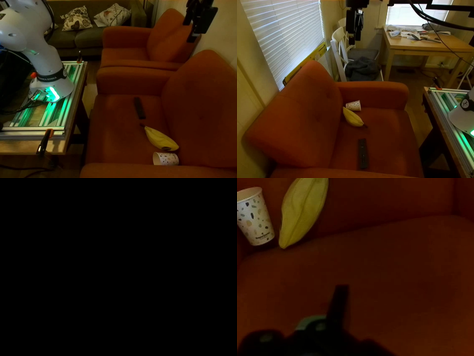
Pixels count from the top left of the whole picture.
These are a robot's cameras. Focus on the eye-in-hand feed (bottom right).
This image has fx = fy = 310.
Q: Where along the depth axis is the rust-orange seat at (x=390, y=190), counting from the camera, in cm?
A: approximately 75.5 cm
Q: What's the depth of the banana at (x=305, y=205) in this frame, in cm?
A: approximately 69.6 cm
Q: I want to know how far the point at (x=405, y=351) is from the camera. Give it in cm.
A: approximately 44.2 cm
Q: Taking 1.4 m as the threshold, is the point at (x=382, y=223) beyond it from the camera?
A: no
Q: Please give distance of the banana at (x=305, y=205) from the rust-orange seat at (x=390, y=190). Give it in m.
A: approximately 0.216 m
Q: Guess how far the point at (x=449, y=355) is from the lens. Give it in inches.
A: approximately 16.7 in
